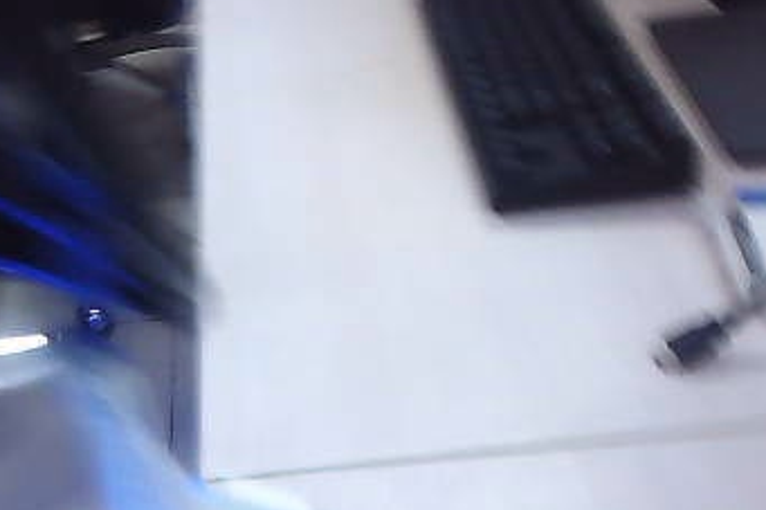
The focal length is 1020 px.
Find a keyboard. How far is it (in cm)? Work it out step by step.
Location: (567, 117)
Opposite edges: (461, 112), (632, 52)
Size in the image = √((632 - 461)² + (112 - 52)²) = 181 px
Actual size ≈ 13.1 cm
Depth = focal length · actual size / size in the image = 1020 · 13.1 / 181 = 73.8 cm
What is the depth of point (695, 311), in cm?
59.2
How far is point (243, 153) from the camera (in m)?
0.752
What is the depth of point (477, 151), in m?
0.701
